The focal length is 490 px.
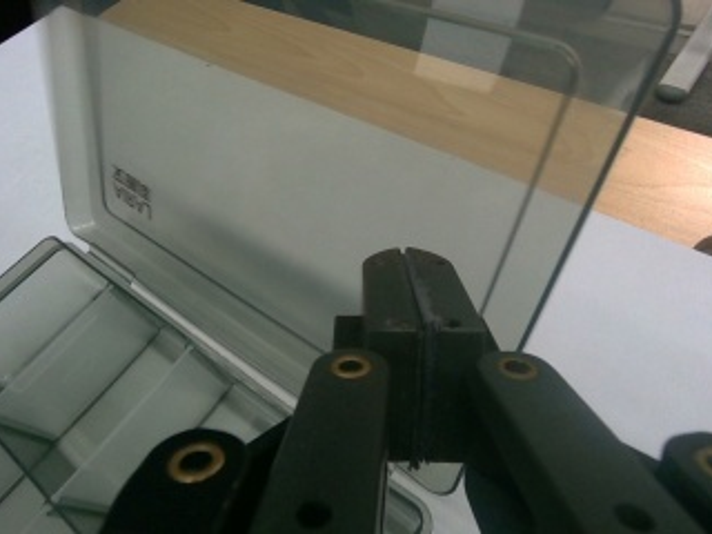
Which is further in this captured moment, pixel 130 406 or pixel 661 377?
pixel 130 406

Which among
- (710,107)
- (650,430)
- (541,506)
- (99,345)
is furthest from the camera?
(710,107)

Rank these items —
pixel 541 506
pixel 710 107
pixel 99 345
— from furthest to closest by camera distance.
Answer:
pixel 710 107 → pixel 99 345 → pixel 541 506

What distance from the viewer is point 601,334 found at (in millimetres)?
198

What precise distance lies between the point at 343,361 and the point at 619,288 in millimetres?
178

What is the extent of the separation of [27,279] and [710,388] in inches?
11.10

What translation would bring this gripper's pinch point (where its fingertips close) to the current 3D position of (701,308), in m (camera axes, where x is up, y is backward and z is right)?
(-0.011, -0.086, 0.134)

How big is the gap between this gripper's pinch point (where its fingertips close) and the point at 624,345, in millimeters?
131

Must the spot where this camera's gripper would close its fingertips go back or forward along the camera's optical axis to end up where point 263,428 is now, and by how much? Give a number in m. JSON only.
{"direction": "forward", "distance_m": 0.083}

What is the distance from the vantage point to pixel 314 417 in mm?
61

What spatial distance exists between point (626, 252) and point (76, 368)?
0.787ft

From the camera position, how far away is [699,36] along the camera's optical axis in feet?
3.944

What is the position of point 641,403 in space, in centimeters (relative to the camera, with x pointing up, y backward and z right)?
(-5.2, -18.2, 10.9)

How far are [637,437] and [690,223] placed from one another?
0.413ft

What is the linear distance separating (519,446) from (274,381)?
159 mm

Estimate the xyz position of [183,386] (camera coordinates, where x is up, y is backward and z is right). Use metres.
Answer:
(-0.044, -0.179, -0.064)

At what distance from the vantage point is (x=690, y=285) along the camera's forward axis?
20.4 cm

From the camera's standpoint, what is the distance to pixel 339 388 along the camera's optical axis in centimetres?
6.7

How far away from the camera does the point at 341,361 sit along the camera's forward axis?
73mm

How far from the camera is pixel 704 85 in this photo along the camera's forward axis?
115.1cm

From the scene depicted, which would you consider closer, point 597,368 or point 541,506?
point 541,506

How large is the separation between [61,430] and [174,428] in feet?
0.190

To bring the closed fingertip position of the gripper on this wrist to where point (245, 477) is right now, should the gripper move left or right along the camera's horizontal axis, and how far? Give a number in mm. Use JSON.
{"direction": "left", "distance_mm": 22}

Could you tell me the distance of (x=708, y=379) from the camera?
7.19 inches

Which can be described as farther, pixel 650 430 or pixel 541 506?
pixel 650 430

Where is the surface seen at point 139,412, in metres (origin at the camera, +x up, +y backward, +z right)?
(-0.050, -0.165, -0.074)

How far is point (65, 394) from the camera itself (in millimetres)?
196
